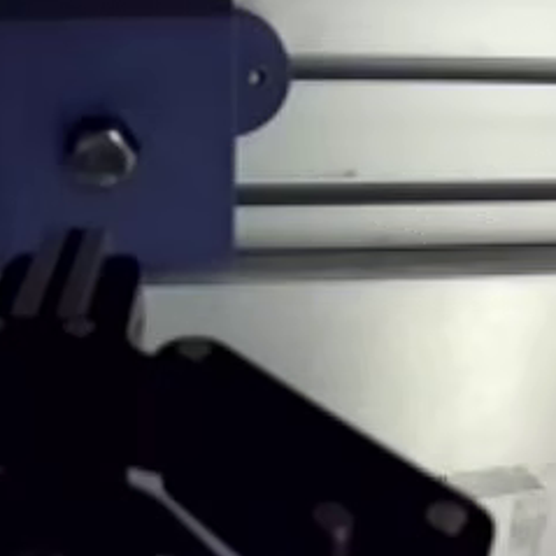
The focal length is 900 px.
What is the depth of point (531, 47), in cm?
31.6
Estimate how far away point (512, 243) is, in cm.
35.3
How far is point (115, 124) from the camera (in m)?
0.24
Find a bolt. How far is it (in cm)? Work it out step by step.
Pixel: (98, 152)
Opposite edges: (66, 153), (136, 153)
Size in the image = 136 − 66 = 70 px
True size ≈ 1.9 cm
Depth = focal length × true size / size in the image = 900 × 1.9 / 70 = 24.4 cm
